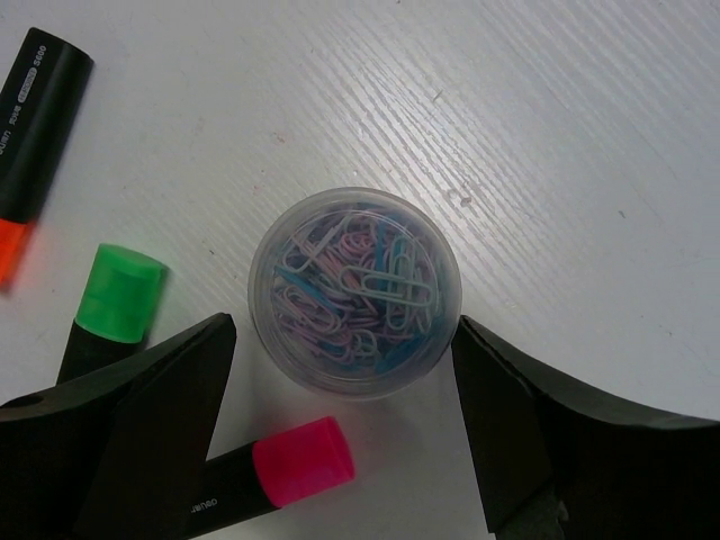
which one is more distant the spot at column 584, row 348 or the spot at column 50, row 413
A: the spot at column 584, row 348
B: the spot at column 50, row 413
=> A
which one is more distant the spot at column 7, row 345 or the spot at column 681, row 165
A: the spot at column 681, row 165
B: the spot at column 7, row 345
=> B
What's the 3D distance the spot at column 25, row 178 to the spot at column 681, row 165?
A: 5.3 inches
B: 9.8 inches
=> B
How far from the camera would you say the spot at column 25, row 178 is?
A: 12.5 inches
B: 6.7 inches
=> B
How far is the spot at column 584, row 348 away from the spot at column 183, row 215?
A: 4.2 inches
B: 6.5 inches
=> B
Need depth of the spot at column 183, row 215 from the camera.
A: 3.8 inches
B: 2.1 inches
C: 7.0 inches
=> C
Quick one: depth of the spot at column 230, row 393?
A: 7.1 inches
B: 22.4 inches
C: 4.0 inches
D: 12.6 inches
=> A
